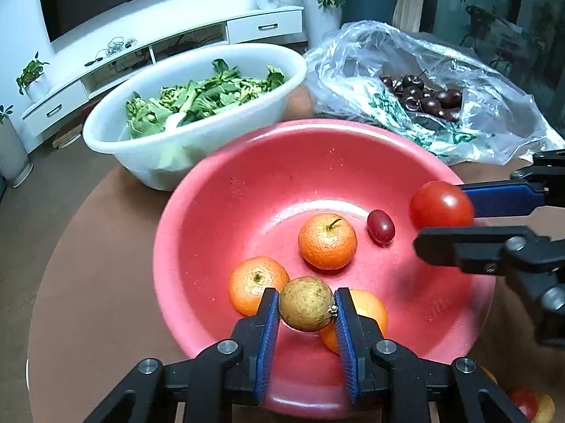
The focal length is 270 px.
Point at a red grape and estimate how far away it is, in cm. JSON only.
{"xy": [379, 224], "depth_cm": 19.0}
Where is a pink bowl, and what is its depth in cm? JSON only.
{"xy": [245, 201], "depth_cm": 19.2}
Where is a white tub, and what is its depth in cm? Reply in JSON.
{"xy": [160, 160], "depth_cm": 17.5}
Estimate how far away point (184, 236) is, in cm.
14.3
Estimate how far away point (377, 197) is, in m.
0.205
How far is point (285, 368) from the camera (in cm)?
11.6
